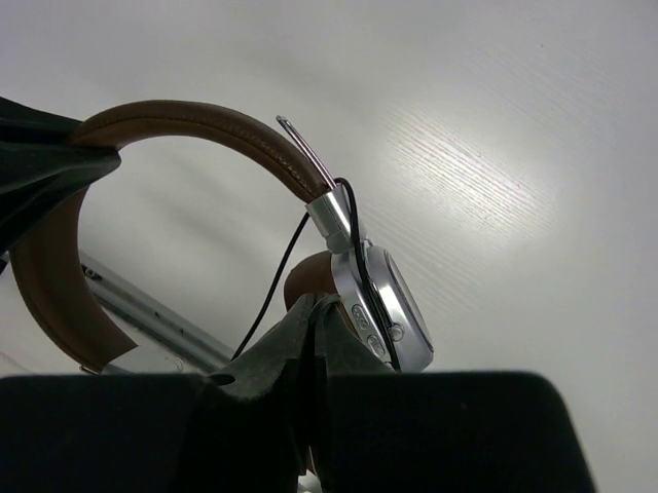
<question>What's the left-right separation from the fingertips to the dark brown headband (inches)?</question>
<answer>4.7 inches to the left</answer>
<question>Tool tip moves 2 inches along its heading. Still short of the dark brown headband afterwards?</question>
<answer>no</answer>
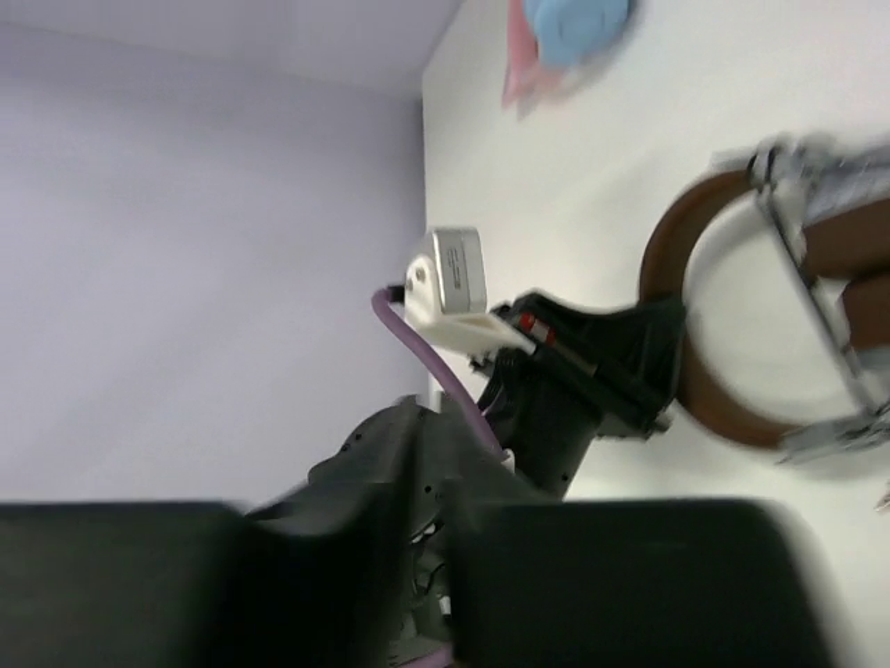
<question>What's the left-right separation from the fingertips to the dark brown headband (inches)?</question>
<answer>6.3 inches to the right</answer>
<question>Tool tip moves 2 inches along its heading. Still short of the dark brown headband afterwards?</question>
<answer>yes</answer>
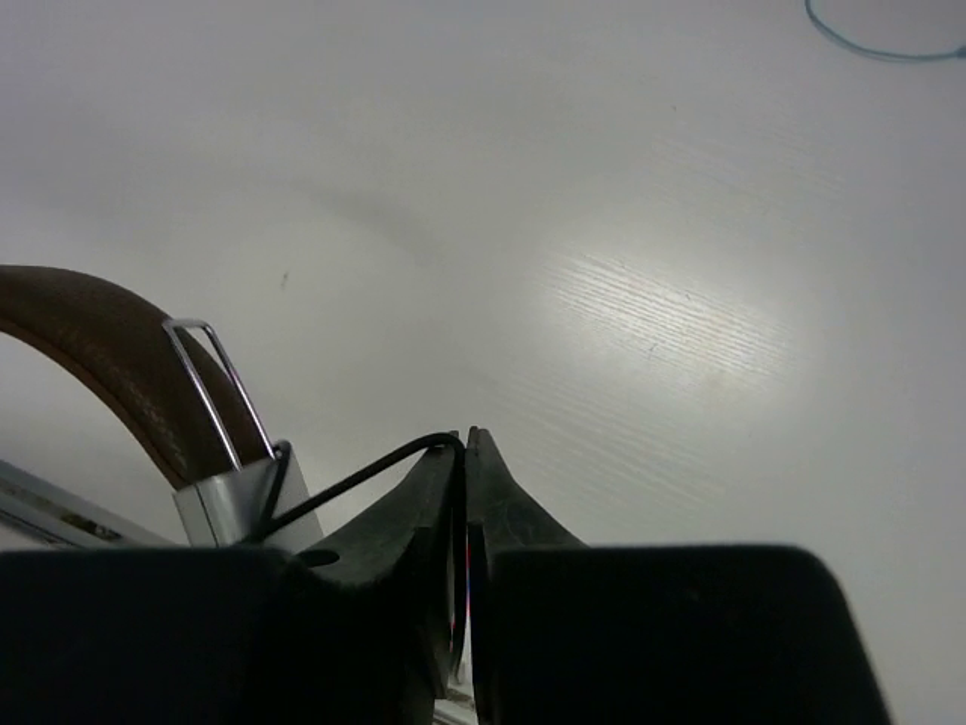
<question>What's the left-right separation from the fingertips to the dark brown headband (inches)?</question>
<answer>3.2 inches to the left</answer>
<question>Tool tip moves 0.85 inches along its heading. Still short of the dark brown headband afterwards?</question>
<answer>no</answer>
